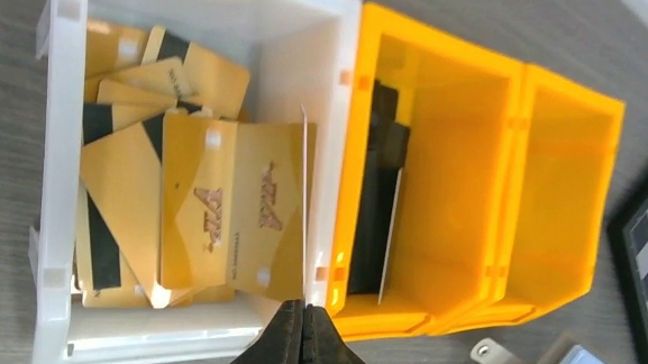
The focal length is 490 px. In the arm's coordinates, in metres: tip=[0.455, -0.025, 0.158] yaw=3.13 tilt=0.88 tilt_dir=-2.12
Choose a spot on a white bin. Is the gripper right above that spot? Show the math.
White bin: pixel (57, 202)
Where the gripper would land: (182, 256)
Error right in the image ≈ -0.058 m
Error up in the image ≈ 0.031 m
Image right, in the arm's axes = (cos(yaw), sin(yaw)) = (cos(3.13), sin(3.13)) = (-1.000, 0.012)
Image up, in the arm's axes = (-sin(yaw), cos(yaw)) = (-0.012, -1.000)
Move = error right × image right + error up × image up = -0.058 × (-1.000, 0.012) + 0.031 × (-0.012, -1.000) = (0.058, -0.032) m
Goal = tip + move = (0.455, -0.025) + (0.058, -0.032) = (0.513, -0.057) m
Distance to move = √(0.058² + (-0.032)²) = 0.066 m
Lined up (within 0.02 m)? 0.066 ≥ 0.02, so no
